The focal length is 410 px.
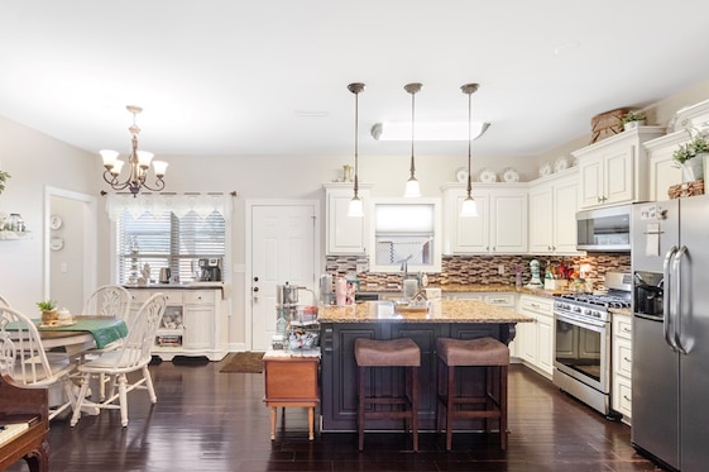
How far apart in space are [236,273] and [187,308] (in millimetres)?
730

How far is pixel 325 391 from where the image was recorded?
9.96 feet

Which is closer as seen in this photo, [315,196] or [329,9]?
[329,9]

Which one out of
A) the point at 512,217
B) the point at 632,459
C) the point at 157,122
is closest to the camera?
the point at 632,459

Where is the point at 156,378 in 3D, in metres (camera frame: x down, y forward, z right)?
(1.53, 4.40, -2.12)

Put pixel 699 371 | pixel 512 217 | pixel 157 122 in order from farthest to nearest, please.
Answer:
1. pixel 512 217
2. pixel 157 122
3. pixel 699 371

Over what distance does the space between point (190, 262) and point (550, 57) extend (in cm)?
479

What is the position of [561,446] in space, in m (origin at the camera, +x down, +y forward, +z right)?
(1.48, 2.81, 1.46)

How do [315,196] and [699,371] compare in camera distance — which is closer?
[699,371]

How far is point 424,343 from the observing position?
3088mm

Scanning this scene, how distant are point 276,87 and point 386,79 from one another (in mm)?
869

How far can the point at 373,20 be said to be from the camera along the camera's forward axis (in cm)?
230

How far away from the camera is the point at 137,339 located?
3.41 meters

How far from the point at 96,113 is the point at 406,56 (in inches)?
115

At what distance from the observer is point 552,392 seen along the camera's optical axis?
3885mm

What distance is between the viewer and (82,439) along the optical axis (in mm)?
2980

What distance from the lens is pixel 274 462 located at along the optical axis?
2.64 meters

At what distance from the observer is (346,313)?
3065mm

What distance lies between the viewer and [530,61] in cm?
276

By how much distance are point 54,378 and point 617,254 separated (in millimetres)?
4985

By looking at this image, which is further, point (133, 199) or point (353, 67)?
point (133, 199)

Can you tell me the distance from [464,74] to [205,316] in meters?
4.09

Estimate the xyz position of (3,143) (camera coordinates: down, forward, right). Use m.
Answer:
(-0.86, 3.99, -3.30)
